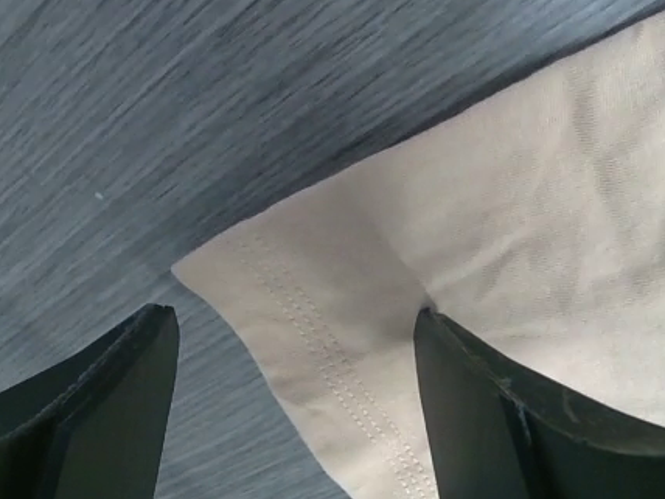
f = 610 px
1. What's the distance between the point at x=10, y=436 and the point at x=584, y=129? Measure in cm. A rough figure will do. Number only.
11
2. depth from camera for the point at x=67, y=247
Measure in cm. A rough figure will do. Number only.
16
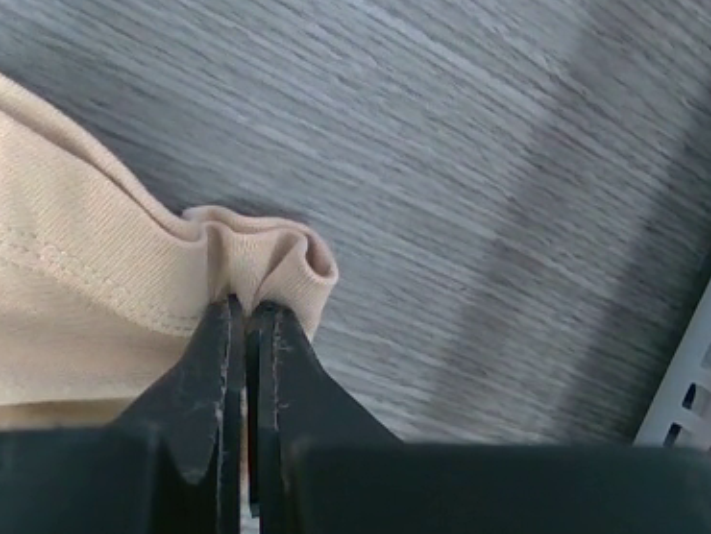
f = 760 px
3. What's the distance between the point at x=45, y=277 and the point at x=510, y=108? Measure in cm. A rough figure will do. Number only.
10
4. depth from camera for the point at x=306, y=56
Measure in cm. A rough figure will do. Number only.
15
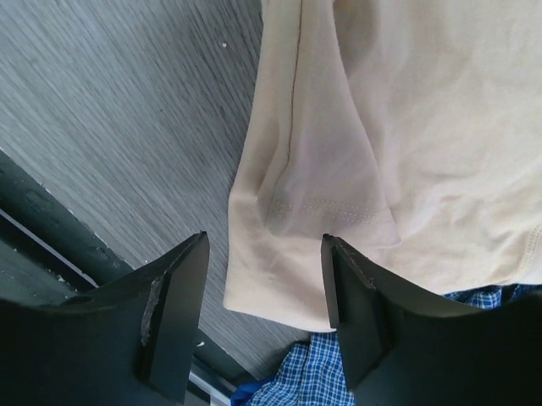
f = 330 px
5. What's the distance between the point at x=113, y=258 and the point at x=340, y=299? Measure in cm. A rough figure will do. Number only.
16
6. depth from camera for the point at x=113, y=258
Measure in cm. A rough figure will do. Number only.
21
